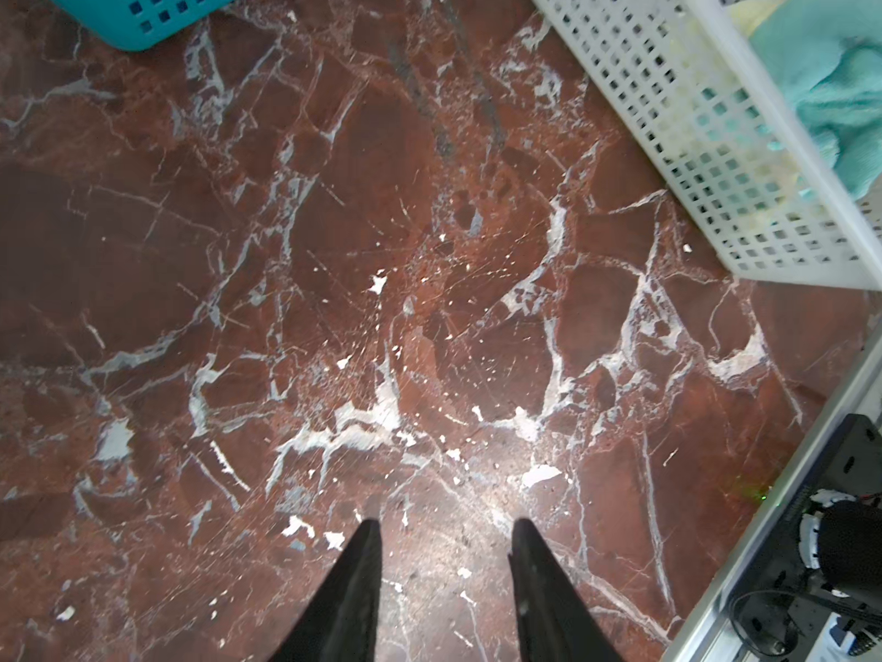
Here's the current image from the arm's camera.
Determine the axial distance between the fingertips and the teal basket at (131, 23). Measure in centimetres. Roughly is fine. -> 17 cm
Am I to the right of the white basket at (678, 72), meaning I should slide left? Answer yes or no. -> No
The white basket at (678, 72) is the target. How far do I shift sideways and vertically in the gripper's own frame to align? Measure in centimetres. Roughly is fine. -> 14 cm to the right, then 12 cm up
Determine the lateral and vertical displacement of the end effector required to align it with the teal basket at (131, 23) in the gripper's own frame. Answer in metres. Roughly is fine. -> 0.16 m to the left, then 0.13 m up
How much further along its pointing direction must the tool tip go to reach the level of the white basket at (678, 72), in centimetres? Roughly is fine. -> 20 cm
